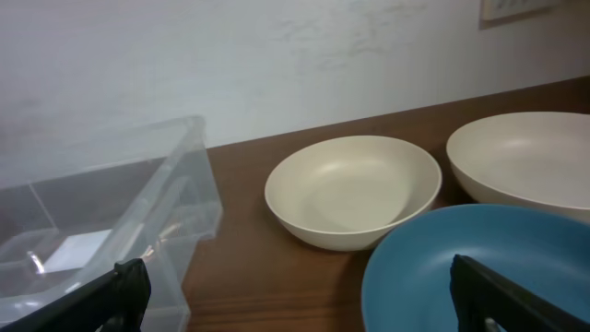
which closer to hand, the container seen at (109, 197) or the cream bowl seen at (353, 184) = The cream bowl.
